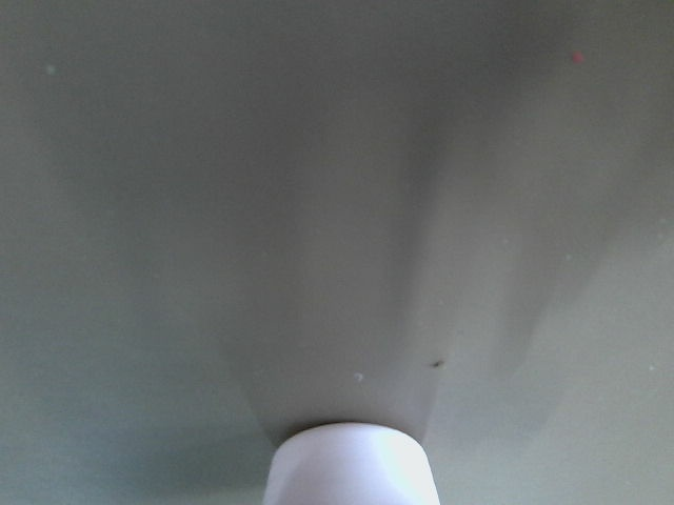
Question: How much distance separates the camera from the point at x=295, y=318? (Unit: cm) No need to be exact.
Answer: It's roughly 13cm from the lens.

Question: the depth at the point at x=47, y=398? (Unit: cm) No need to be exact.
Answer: Somewhere near 16cm.

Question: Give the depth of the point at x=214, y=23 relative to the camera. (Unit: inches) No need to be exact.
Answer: The camera is 3in from the point at x=214, y=23.

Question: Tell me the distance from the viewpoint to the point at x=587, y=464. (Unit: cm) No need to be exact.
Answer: The camera is 20cm from the point at x=587, y=464.

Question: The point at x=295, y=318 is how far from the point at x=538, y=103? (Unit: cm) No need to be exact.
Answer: ~8cm

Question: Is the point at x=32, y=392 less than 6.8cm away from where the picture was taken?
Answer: No.

